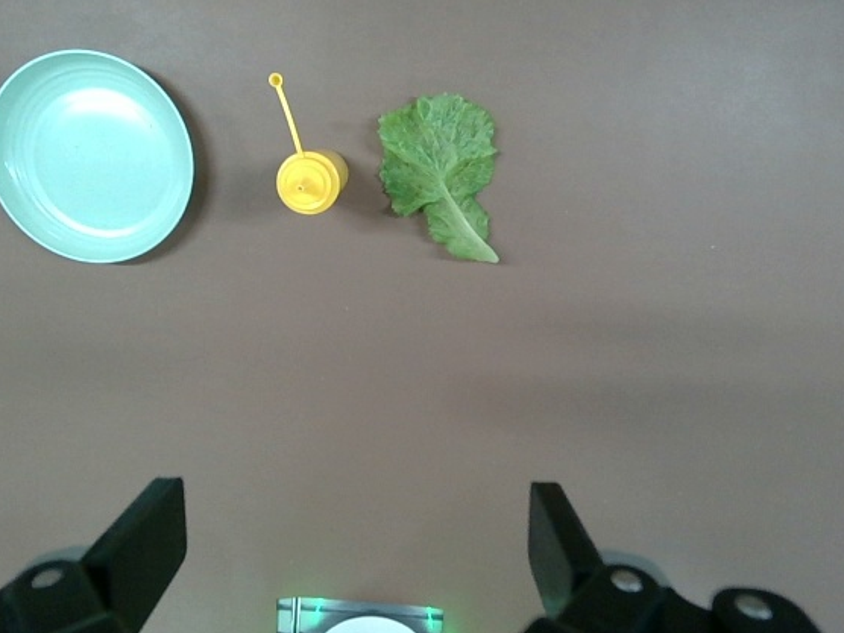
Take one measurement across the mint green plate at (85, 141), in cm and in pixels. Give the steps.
True span ~ 19.8 cm
Opposite edges: (89, 50), (89, 261)
Apparent span = 261 - 50 = 211 px
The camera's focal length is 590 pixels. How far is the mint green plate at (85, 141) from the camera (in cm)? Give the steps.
Distance = focal length * true span / apparent span = 590 * 19.8 / 211 = 55.4 cm
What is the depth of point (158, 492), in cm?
13.8
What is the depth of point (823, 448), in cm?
64.1
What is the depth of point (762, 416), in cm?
63.4
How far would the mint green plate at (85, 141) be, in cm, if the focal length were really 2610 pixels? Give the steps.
Distance = focal length * true span / apparent span = 2610 * 19.8 / 211 = 244.9 cm
